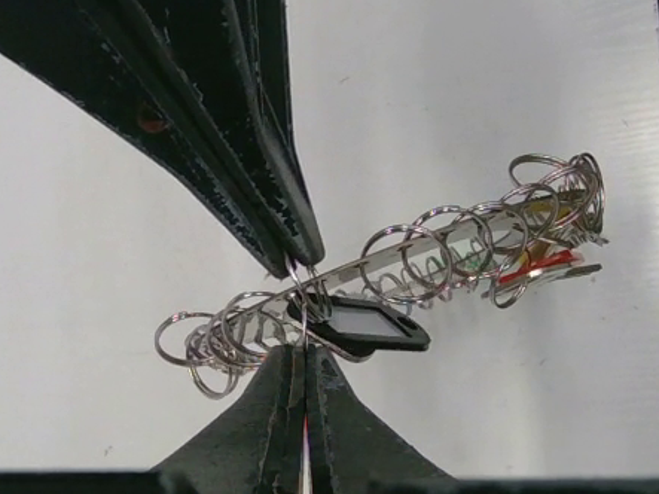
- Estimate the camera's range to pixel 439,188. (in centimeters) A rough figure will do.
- 35 cm
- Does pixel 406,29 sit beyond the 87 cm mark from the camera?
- no
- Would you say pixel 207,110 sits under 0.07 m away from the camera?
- no
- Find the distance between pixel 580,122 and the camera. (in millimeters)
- 321 mm
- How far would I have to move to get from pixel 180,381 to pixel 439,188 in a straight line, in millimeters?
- 224 mm
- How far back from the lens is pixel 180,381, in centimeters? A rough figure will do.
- 44 cm
